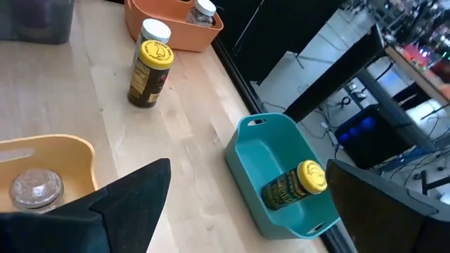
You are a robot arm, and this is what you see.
1. Would a ruler show the yellow-lidded spice jar @ (155, 59) as wider than 4.4 inches? Yes or no?
No.
2. What's the camera depth reading for the orange bin @ (193, 37) (inches)?
Roughly 19.9 inches.
3. Distance from camera: which is greater, the teal bin @ (268, 147) or the white-lidded jar @ (155, 30)?
The teal bin.
